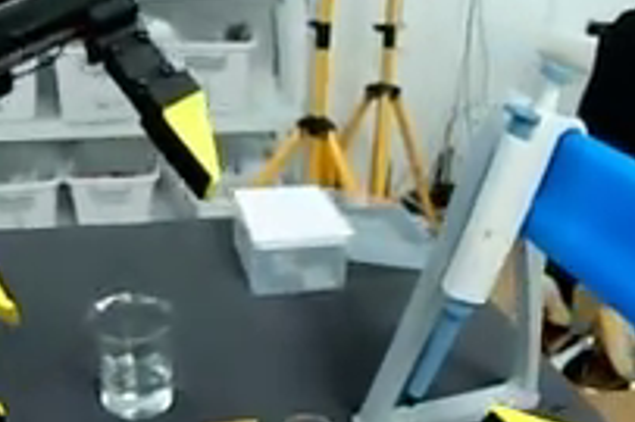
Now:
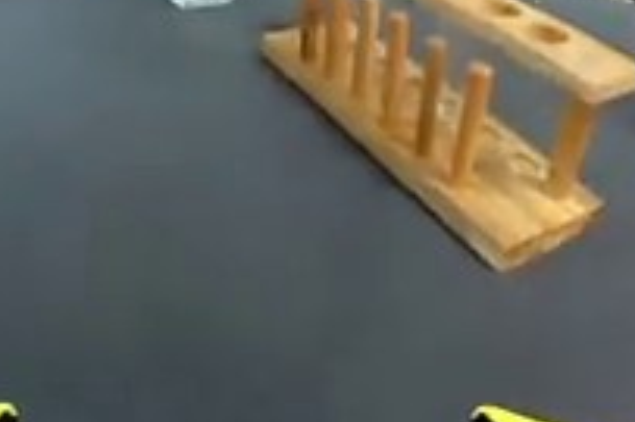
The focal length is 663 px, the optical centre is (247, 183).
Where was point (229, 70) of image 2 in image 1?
out of view
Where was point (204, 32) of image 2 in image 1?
out of view
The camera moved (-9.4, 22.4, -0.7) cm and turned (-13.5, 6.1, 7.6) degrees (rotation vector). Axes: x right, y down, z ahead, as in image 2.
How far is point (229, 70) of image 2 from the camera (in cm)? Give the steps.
Match in image 1: out of view, so can't triangulate
Estimated depth ≈ 42.7 cm
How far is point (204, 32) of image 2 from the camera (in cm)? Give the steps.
Match in image 1: out of view, so can't triangulate
Estimated depth ≈ 48.1 cm
